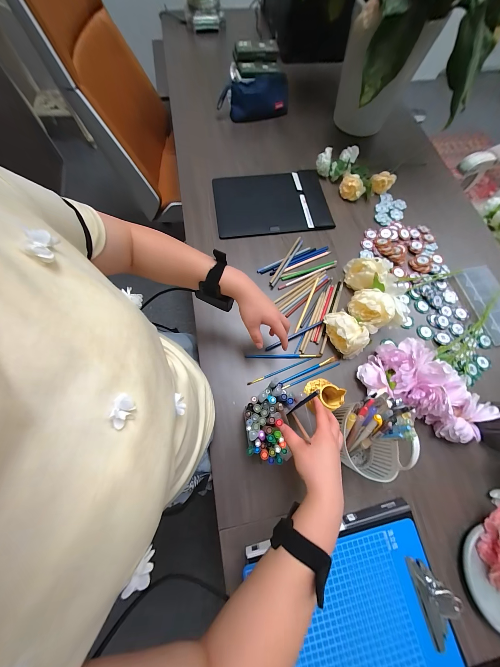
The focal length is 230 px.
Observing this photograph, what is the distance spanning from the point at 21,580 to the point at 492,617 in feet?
2.126

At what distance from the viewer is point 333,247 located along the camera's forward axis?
0.648 meters

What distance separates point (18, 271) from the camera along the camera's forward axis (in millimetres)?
155

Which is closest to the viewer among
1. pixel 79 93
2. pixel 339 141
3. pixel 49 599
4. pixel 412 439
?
pixel 49 599

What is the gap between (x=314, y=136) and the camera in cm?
79.8

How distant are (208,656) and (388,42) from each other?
3.549 feet

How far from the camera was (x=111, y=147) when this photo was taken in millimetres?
745

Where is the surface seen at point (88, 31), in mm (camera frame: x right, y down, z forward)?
(-530, -994, 754)

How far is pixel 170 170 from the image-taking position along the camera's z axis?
1228 mm

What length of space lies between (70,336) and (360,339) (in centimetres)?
47.2

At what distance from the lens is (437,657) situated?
35.6cm

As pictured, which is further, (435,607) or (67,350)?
(435,607)

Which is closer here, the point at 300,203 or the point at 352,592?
the point at 352,592

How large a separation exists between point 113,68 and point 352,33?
0.833 metres

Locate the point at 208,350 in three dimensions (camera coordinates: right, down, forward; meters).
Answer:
(-0.098, 0.040, 0.540)

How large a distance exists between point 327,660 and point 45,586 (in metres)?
0.487

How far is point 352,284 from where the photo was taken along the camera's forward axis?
57.8cm

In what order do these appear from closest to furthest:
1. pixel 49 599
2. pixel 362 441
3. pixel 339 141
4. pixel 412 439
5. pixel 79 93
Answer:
pixel 49 599 < pixel 412 439 < pixel 362 441 < pixel 79 93 < pixel 339 141

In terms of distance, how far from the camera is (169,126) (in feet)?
3.457

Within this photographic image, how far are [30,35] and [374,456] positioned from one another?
121.2 cm

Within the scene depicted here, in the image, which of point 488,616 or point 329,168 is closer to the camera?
point 488,616

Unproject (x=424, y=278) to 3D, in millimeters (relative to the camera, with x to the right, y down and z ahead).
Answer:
(453, -142, 596)

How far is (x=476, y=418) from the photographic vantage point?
45.0 cm
